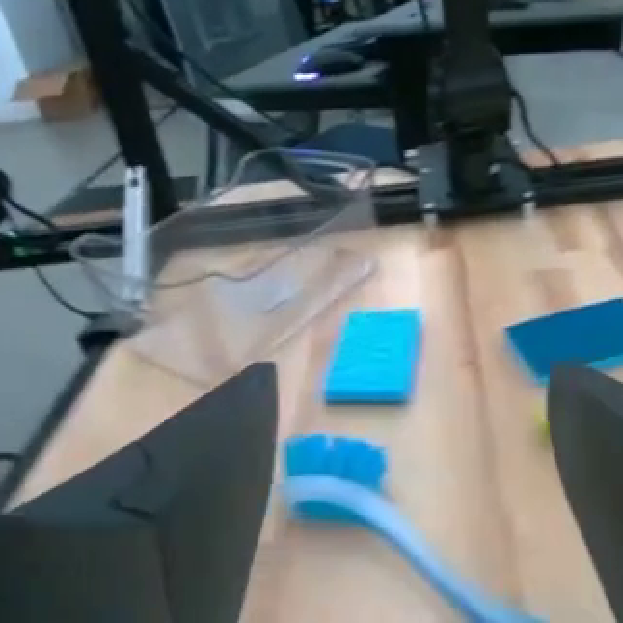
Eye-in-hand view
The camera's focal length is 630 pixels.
Determine whether the light blue sponge near (371, 375) is wider than 6 in.
Answer:
No
Tell me the distance from the viewpoint to the light blue sponge near (371, 375).
Answer:
18 in
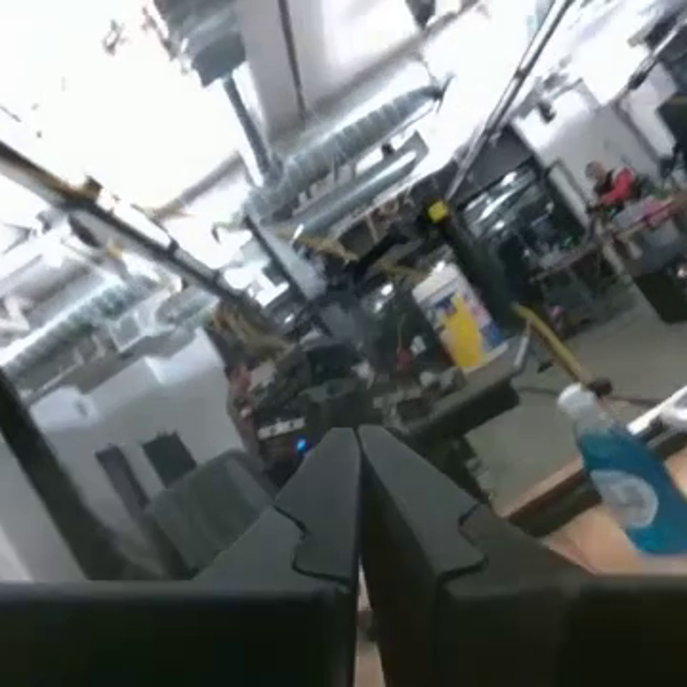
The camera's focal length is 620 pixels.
Determine whether the bottle is wider than 4.6 in.
Answer:
No
Tell me the distance from the viewpoint to the bottle.
Answer:
21 in
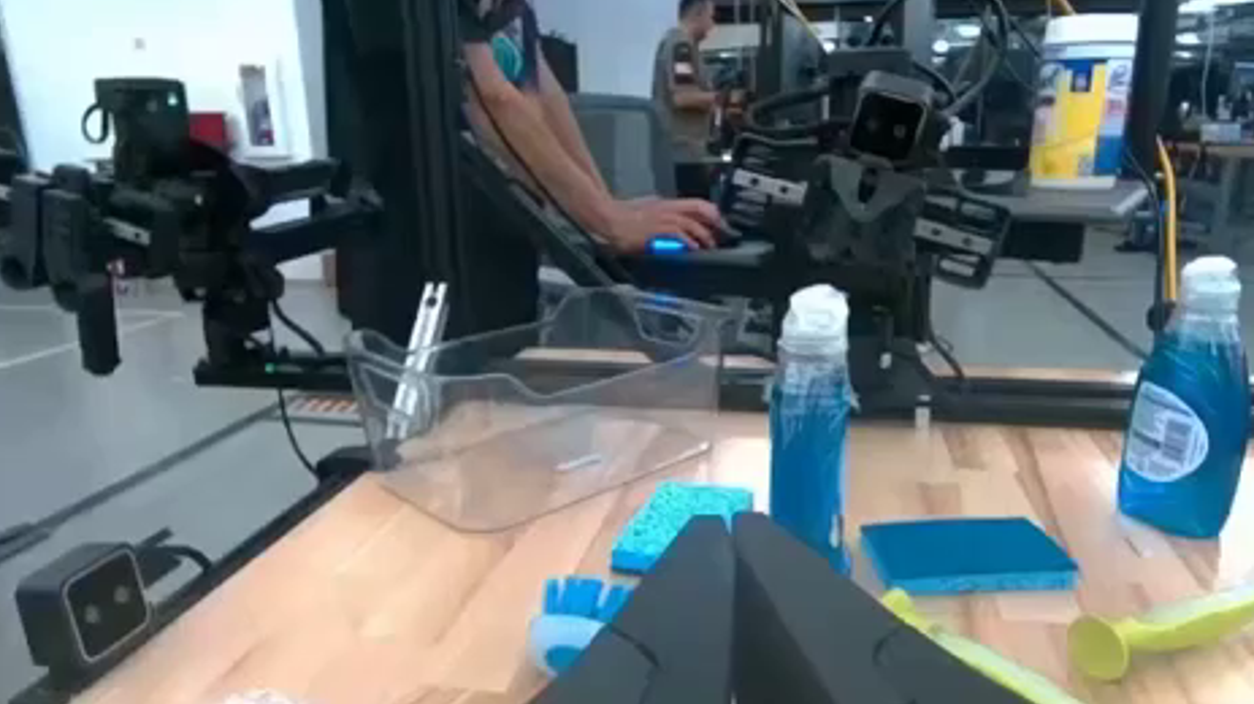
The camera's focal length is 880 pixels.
Tell me the distance from the viewpoint to the bottle near (1187, 431).
Answer:
21 in
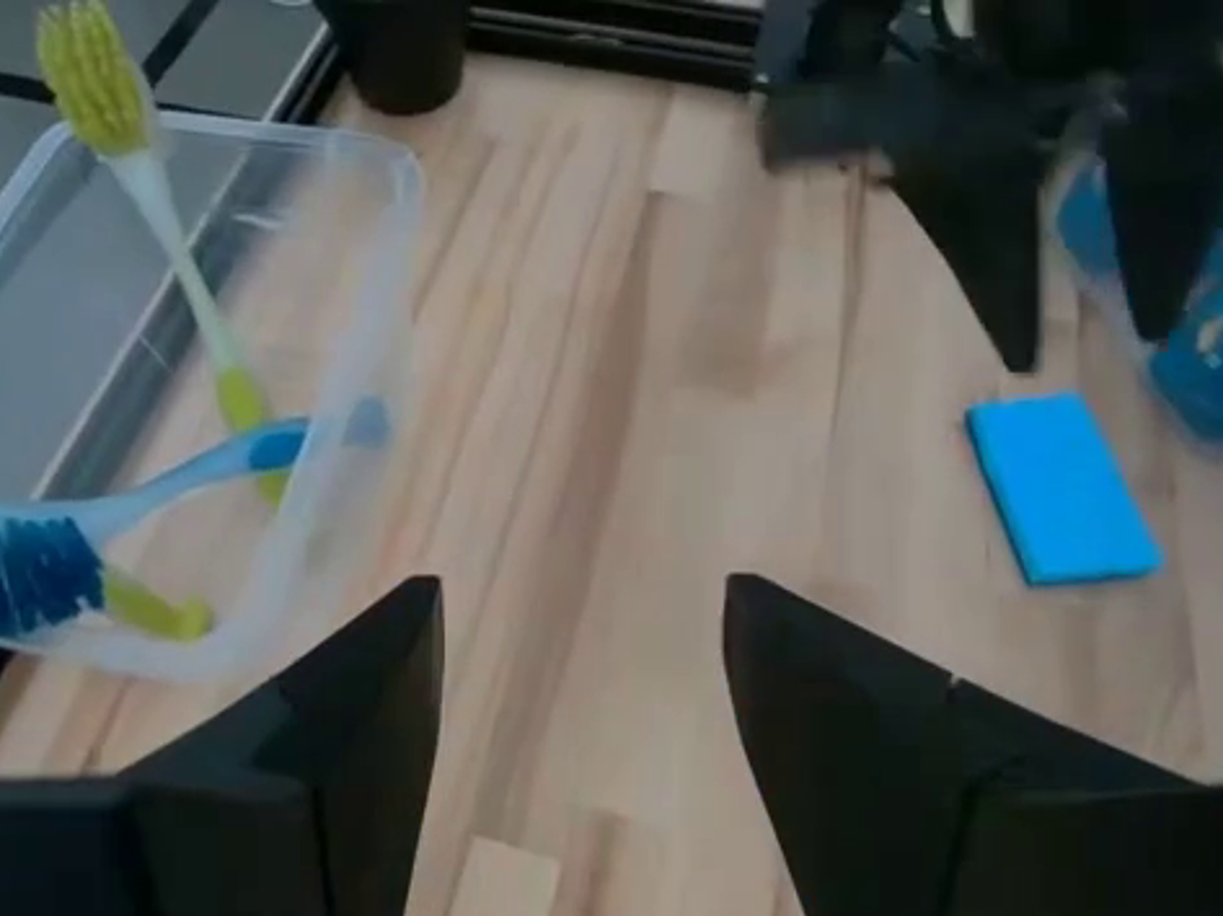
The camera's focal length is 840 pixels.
Tell me the distance from the viewpoint to the yellow-green dish brush near (102, 91).
Answer:
14 in
